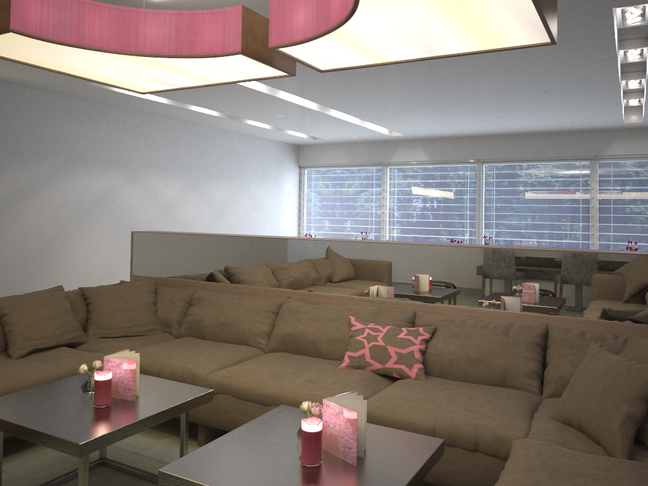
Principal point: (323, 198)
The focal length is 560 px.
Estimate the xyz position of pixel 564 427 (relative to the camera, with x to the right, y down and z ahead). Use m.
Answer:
(0.88, 0.84, 2.05)

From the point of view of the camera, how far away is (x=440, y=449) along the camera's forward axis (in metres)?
1.85

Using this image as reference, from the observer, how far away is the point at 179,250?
3.94 metres

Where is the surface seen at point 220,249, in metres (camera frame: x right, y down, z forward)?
(-0.70, 0.34, 3.77)

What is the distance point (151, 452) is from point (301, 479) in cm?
142

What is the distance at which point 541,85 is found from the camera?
5.65 meters

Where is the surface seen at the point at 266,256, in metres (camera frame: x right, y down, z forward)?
(-0.37, 0.37, 3.58)

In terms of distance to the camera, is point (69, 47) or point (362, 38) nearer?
point (362, 38)

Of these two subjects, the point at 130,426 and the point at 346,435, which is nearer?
the point at 346,435

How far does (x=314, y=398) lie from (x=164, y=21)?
6.11 feet

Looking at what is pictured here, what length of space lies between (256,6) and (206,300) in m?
1.90

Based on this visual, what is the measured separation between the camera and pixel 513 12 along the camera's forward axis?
6.64ft

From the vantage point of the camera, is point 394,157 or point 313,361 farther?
point 394,157

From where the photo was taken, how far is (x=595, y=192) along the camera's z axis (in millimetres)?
8580

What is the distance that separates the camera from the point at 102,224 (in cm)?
702

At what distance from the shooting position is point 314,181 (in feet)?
36.4

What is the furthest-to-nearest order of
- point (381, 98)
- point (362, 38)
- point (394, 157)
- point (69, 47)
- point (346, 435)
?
point (394, 157) → point (381, 98) → point (69, 47) → point (362, 38) → point (346, 435)

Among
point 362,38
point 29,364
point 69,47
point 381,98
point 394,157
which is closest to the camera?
point 362,38

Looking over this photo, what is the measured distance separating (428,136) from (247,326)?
687cm

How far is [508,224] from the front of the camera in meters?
9.27

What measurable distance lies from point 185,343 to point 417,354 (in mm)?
1380

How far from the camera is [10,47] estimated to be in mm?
2568

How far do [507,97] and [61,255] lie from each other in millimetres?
5434
